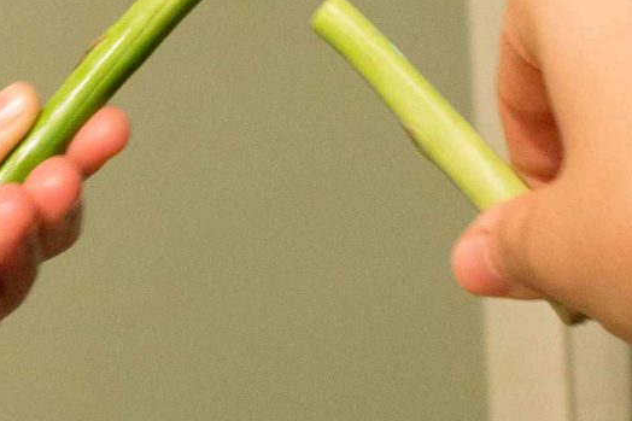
**The point at 594,261 or the point at 40,111: which one is nearer the camera?**
point at 594,261

**What's the length of the vector from the snapped asparagus end @ 421,111 to the asparagus spear @ 30,148? [centimetres] Just the number.**
9.0

**Give the depth of the snapped asparagus end @ 421,111 relative to the camera. [centimetres] Just the number.**
24.4

**Is the asparagus spear @ 30,148 less than 50 cm away from where the picture was taken?**
Yes

**Q: distance between the point at 620,128 and the point at 40,111? [centimetres] Just the number.**
13.1

**Camera-wise, the point at 620,128 or the point at 619,366, which is closer?**
point at 620,128

**How far do you reckon the point at 619,366 is from the point at 594,261? [centimetres] Just the number.**
18.1

